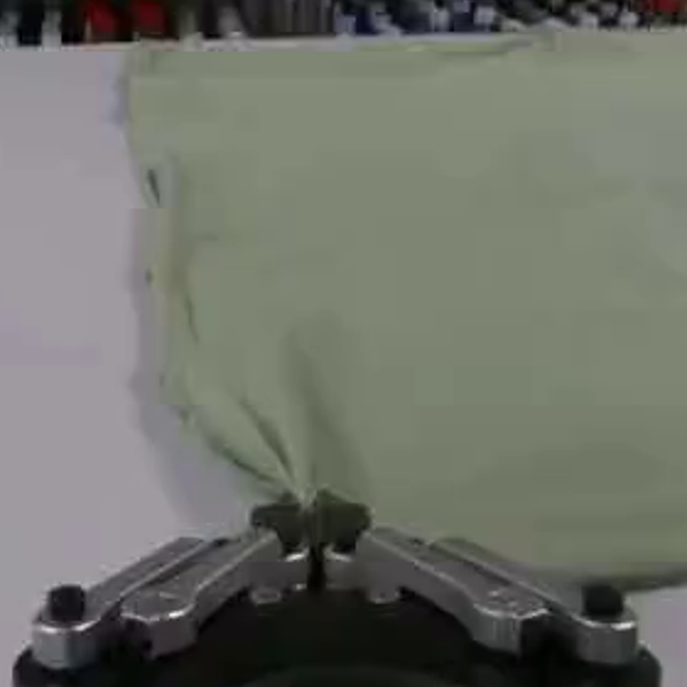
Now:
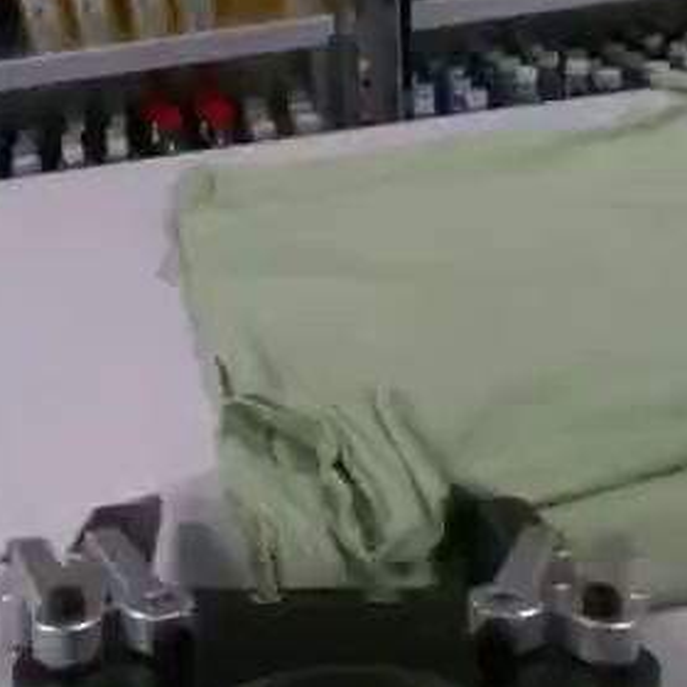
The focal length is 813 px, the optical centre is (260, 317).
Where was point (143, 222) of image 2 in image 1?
[91, 89]
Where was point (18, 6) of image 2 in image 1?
out of view
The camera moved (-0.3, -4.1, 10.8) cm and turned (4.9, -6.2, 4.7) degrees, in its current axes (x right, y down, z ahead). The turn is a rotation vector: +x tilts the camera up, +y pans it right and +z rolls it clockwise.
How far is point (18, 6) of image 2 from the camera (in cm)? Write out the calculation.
Same point in image 1: out of view, so can't triangulate
Depth by eye ≈ 112.3 cm
